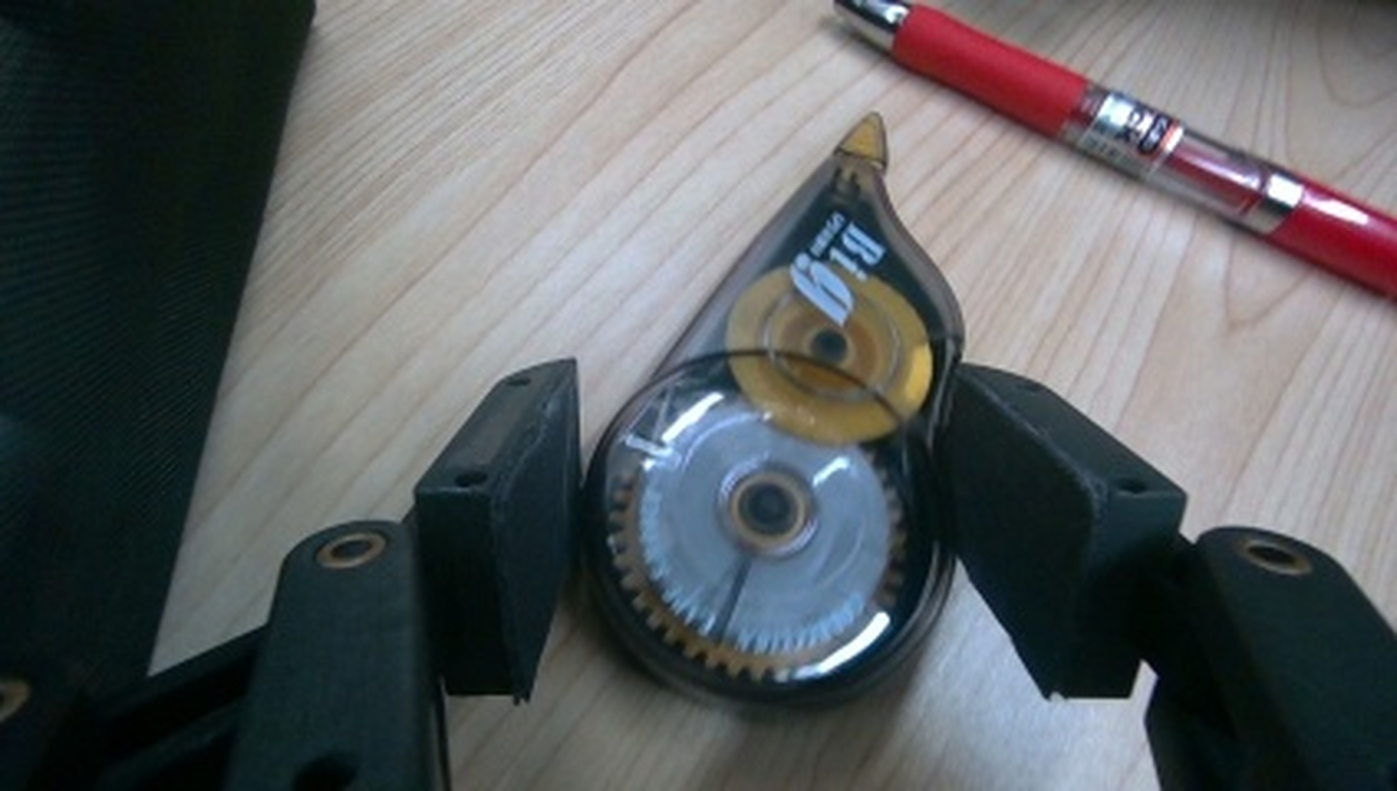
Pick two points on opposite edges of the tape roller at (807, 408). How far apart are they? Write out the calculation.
True size ≈ 4.1 cm
Edge pixels: (633, 401), (942, 414)
Size in the image = √((942 - 633)² + (414 - 401)²) = 309 px
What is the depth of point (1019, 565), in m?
0.08
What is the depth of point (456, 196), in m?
0.13
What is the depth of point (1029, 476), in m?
0.07
